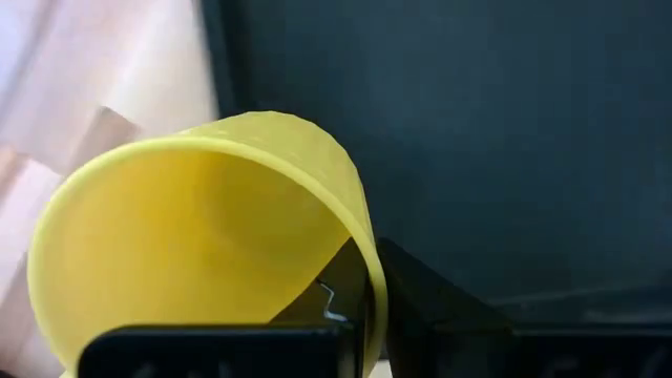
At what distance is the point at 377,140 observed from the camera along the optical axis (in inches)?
9.18

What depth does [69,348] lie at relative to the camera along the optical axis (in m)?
0.089

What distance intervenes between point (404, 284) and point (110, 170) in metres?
0.081

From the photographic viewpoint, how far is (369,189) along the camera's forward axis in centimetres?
23.8

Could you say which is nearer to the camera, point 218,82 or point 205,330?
point 205,330

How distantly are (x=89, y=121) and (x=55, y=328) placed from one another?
0.181 meters

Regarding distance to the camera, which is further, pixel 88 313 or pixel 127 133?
pixel 127 133

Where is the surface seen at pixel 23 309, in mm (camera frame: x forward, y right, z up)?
(240, -224, -83)

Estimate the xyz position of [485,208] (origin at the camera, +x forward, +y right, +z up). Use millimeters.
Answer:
(247, 107, -12)

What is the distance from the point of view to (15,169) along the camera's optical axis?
223 millimetres

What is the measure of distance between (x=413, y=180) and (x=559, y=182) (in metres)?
0.109

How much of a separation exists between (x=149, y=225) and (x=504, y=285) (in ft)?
0.807

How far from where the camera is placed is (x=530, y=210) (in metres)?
0.250

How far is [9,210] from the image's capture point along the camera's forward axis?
0.746 feet

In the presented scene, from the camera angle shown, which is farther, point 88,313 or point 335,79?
point 335,79

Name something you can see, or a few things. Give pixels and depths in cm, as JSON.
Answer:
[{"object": "tray", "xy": [473, 138], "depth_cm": 23.7}]

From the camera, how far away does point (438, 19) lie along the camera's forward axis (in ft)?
0.728

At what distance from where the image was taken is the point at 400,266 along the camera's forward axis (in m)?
0.082
